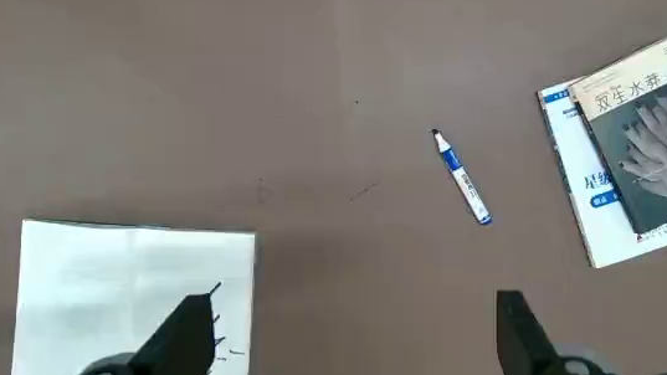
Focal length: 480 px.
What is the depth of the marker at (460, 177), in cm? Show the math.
Physical span ≈ 13.8 cm
Edges: (434, 130), (487, 224)
Apparent span = sqrt((487 - 434)^2 + (224 - 130)^2) = 108 px
Depth = focal length * physical span / apparent span = 480 * 13.8 / 108 = 61.3 cm
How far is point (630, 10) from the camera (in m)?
0.624
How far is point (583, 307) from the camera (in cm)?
61.9
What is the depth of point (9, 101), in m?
0.607
